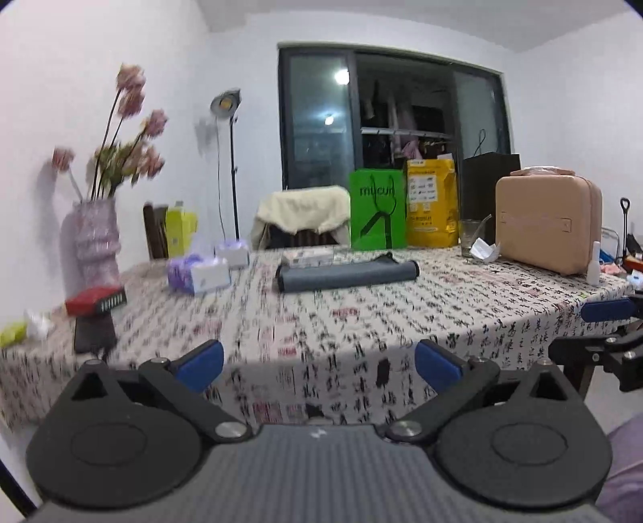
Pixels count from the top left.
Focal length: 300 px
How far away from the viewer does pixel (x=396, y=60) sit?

I'd say 2334 mm.

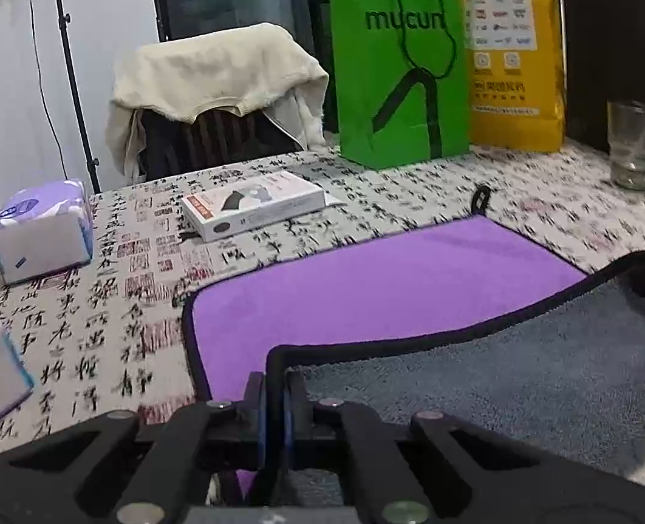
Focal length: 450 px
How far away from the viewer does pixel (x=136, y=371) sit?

I'd say 256 mm.

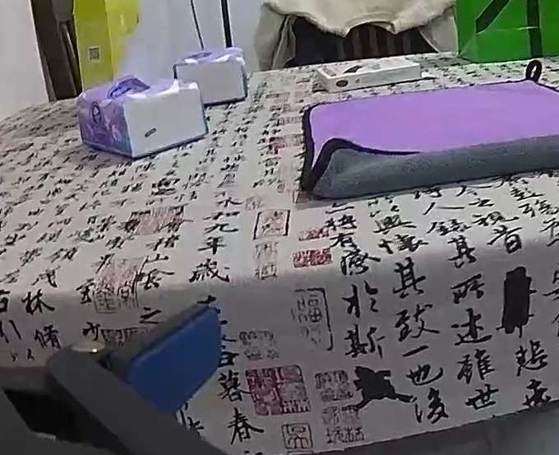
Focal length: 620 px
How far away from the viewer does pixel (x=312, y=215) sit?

I'd say 414 mm.

